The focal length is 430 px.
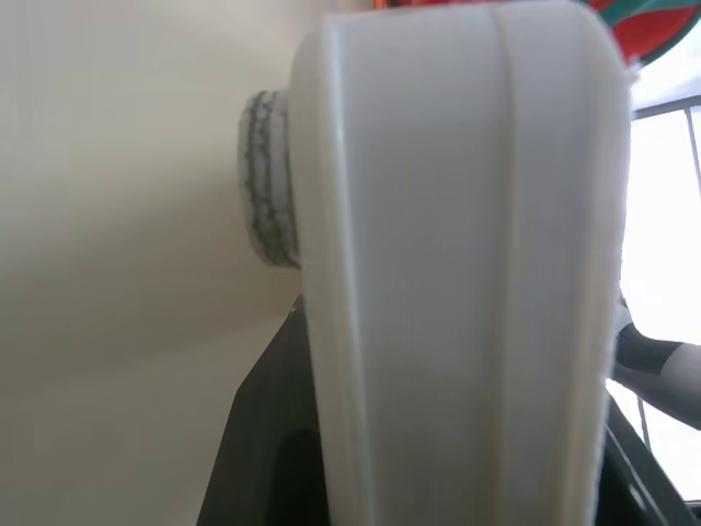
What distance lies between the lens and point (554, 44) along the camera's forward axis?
55 millimetres

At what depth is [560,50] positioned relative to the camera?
0.055m

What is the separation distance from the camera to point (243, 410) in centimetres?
6.5

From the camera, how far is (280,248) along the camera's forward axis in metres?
0.065
